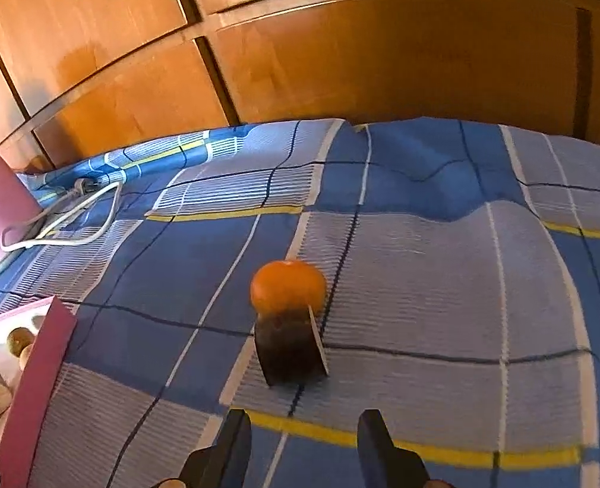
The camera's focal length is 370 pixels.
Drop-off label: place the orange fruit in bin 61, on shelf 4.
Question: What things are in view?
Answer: An orange round fruit, a dark object with a flat pale edge, a pink-edged box with small round items, a white cable, a plaid cloth, wooden panels and two black gripper fingers.

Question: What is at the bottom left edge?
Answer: A pink-edged box holding small round items

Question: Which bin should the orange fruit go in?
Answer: The orange fruit should go in bin 61.

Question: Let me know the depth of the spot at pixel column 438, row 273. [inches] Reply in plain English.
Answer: It's roughly 7.6 inches from the lens.

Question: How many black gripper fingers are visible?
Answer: Two

